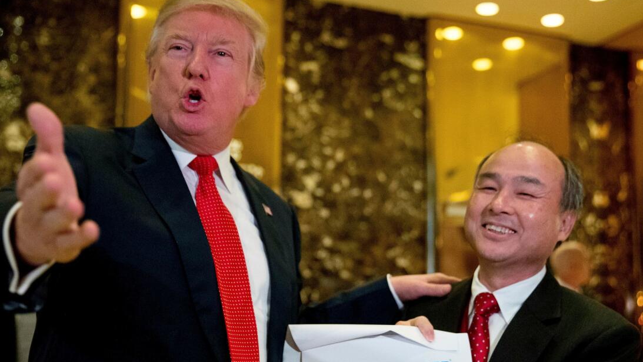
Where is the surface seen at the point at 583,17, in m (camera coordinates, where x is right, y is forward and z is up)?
(1.81, 4.54, 1.13)

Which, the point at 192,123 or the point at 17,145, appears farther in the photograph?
the point at 17,145

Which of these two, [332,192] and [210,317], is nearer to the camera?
[210,317]

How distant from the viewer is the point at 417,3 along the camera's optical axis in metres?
4.35

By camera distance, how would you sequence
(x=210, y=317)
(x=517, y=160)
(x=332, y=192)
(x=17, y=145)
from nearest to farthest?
(x=210, y=317) → (x=517, y=160) → (x=17, y=145) → (x=332, y=192)

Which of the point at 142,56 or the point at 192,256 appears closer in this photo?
the point at 192,256

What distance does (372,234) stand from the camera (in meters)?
4.31

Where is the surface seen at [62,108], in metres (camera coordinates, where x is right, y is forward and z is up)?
(-1.45, 3.65, 0.41)

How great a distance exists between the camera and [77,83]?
3693mm

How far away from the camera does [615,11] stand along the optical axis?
446 centimetres

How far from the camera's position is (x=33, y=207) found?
2.95 feet

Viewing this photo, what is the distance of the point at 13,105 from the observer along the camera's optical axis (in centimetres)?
356

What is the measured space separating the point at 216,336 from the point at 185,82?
617 mm

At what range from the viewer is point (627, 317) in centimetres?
482

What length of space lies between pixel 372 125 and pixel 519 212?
2636 millimetres

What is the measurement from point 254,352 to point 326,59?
10.2 feet

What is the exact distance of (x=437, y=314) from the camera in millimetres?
1821

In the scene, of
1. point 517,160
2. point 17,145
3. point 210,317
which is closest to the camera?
point 210,317

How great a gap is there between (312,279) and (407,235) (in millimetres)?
727

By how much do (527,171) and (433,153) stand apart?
2.60 metres

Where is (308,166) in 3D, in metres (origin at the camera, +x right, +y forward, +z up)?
(-0.08, 4.18, 0.09)

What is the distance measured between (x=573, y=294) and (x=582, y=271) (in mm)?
2494

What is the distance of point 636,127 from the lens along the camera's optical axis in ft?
16.4
